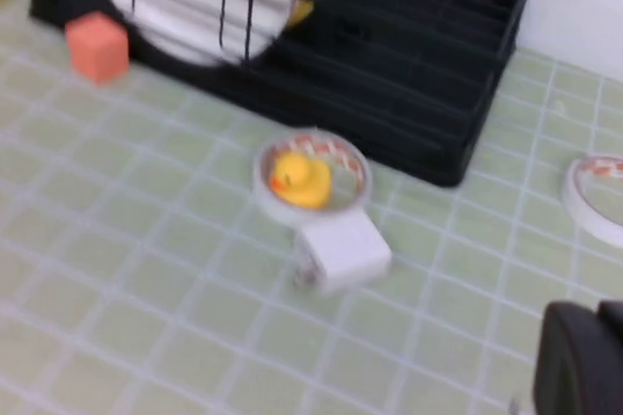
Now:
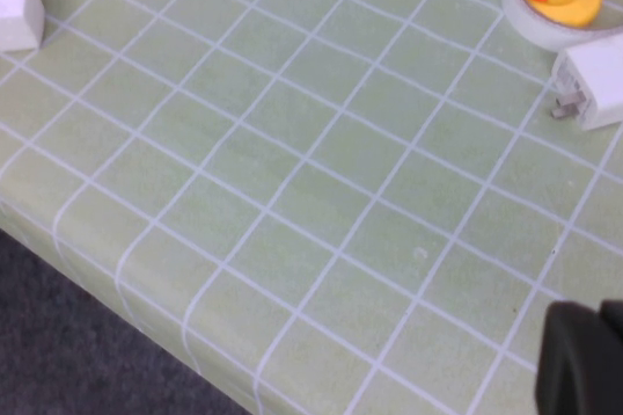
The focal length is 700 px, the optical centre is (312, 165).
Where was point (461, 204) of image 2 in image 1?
[220, 370]
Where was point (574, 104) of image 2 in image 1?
[312, 273]
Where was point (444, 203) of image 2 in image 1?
[205, 371]
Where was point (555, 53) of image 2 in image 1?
[294, 231]
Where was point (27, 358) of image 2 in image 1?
out of view
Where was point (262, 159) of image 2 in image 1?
[29, 344]
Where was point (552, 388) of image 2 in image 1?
on the gripper
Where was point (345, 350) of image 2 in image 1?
out of view
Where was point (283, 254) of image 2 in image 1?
out of view
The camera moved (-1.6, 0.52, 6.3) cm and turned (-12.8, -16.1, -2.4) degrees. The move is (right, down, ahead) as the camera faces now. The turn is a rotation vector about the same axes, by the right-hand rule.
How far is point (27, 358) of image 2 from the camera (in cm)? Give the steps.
Same point in image 1: out of view, so can't triangulate
Depth: about 110.7 cm
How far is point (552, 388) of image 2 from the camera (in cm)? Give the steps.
Same point in image 1: it moves with the camera, so can't triangulate
Depth: about 11.0 cm
